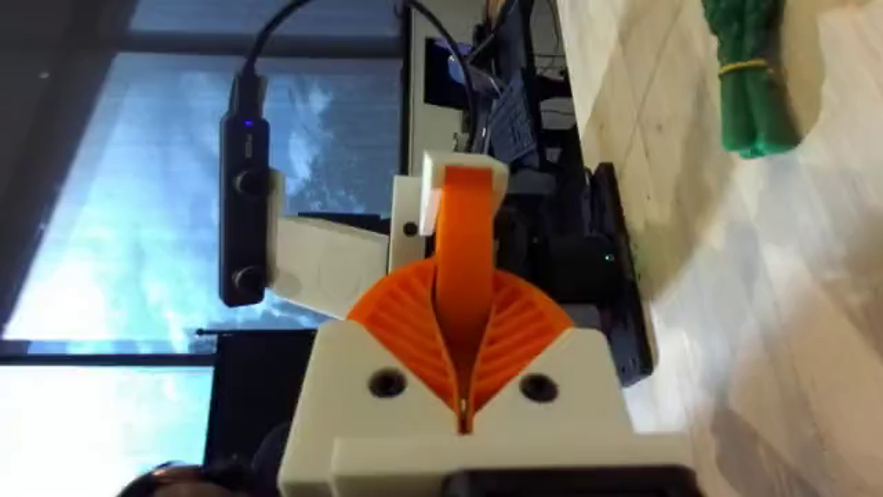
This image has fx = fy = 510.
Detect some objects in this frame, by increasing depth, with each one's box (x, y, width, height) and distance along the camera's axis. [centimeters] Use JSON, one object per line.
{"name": "green rope bundle", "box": [702, 0, 97, 159], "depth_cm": 24.6}
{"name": "black keyboard", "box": [488, 75, 50, 89], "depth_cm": 88.6}

